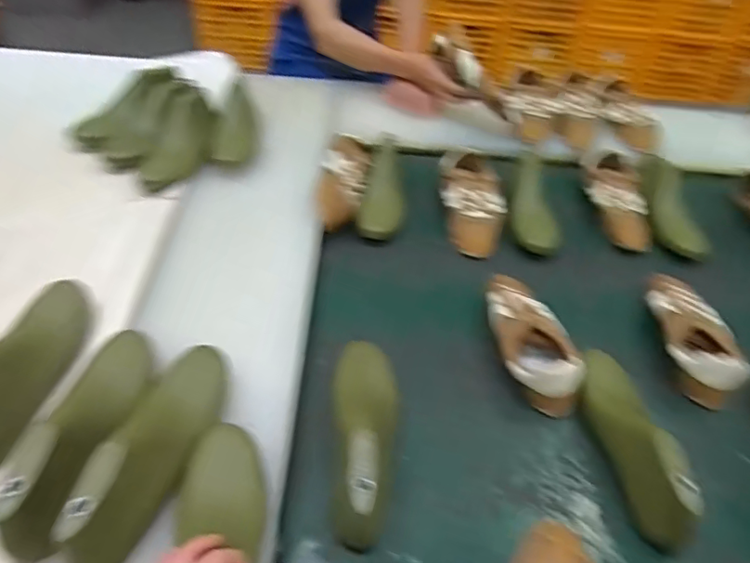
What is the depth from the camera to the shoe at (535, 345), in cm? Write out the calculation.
Edges: (488, 279), (573, 407)
True span parallel to the image plane ~ 21.9 cm
Span in the image = sqrt((573 - 488)**2 + (407 - 279)**2) = 154 px
Focal length ~ 540 px
Depth = focal length * true span / span in the image = 540 * 21.9 / 154 = 76.8 cm
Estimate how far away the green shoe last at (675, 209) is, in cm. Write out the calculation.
Edges: (650, 154), (695, 261)
True span parallel to the image plane ~ 21.7 cm
Span in the image = sqrt((695 - 650)**2 + (261 - 154)**2) = 116 px
Depth = focal length * true span / span in the image = 540 * 21.7 / 116 = 101.0 cm
